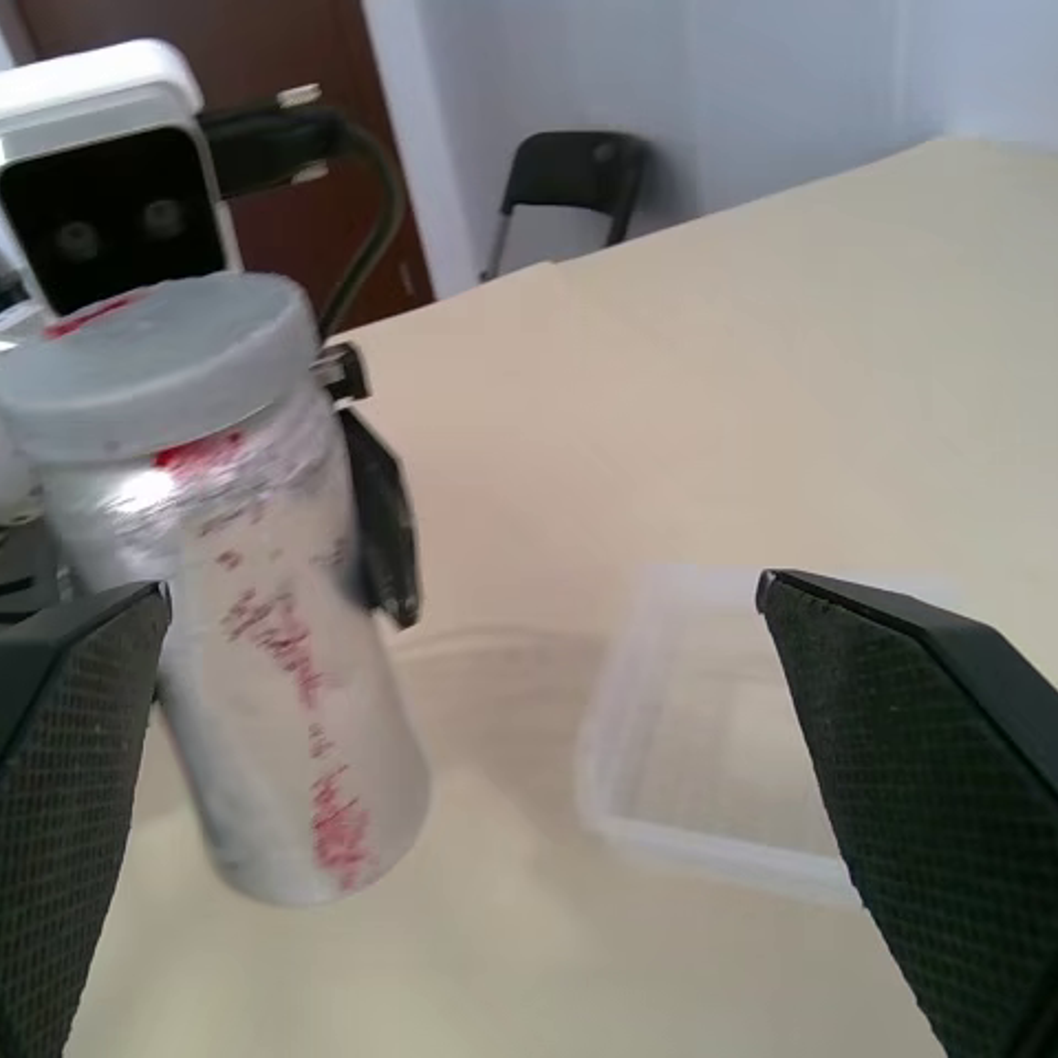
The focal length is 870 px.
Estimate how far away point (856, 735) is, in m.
0.08
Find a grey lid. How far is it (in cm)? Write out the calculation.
Location: (162, 373)
Edge pixels: (10, 429), (309, 310)
Span in pixels = sqrt((309 - 10)**2 + (429 - 310)**2) = 322 px
Physical span ~ 4.9 cm
Distance = focal length * physical span / span in pixels = 870 * 4.9 / 322 = 13.2 cm
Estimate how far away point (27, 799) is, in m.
0.07
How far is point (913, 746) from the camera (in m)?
0.07
